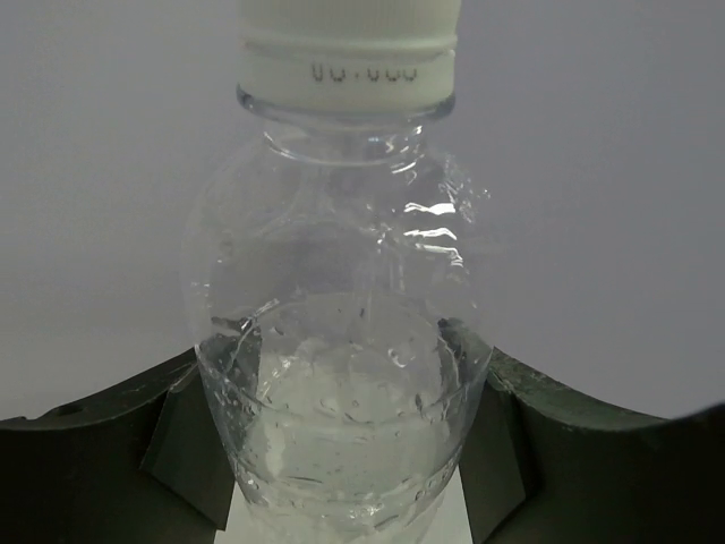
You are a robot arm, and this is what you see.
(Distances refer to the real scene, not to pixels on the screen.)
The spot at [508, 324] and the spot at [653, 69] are 9.8 inches apart.
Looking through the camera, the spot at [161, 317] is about 18.4 inches away.
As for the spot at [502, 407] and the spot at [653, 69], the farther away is the spot at [653, 69].
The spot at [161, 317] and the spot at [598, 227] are 17.4 inches apart.
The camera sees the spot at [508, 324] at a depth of 17.3 inches.
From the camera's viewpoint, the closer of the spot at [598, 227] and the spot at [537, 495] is the spot at [537, 495].
